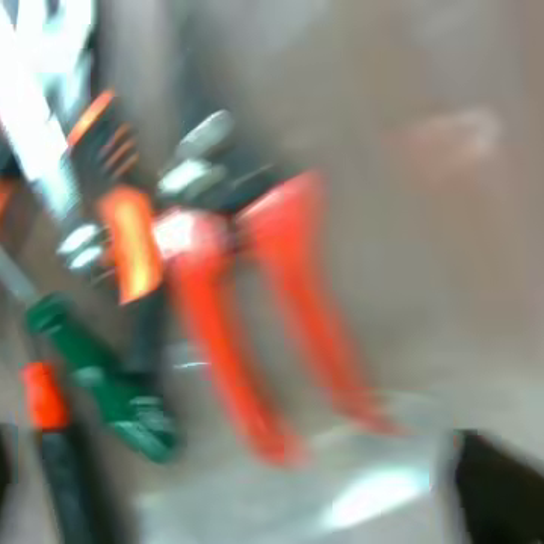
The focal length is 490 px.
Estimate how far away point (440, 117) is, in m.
0.176
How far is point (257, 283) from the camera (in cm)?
18.7
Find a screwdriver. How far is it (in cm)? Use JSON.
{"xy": [136, 420], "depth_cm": 17.8}
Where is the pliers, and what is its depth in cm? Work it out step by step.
Pixel: (247, 203)
Edge pixels: (163, 252), (317, 207)
Apparent span = sqrt((317 - 163)^2 + (252 - 207)^2) = 160 px
True span ≈ 5.9 cm
Depth = focal length * true span / apparent span = 490 * 5.9 / 160 = 18.1 cm
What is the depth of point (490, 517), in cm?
7.8
